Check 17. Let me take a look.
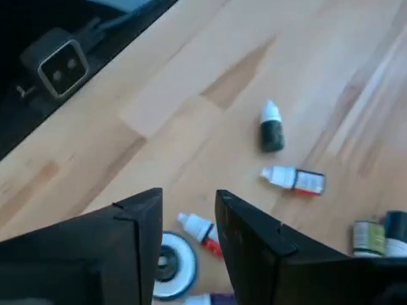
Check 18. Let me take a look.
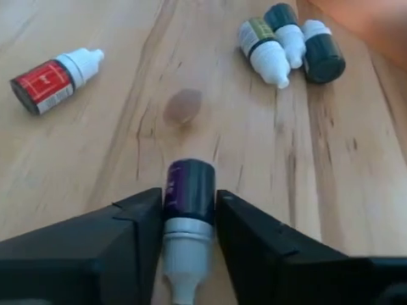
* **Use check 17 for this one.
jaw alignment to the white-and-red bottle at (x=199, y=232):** 0.6 inches to the right, then 2.9 inches down
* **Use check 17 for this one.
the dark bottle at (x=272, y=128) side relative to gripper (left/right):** Right
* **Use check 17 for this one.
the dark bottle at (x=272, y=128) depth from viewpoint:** 9.6 inches
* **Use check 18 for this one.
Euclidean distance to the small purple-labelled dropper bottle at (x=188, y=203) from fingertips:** 0.6 inches
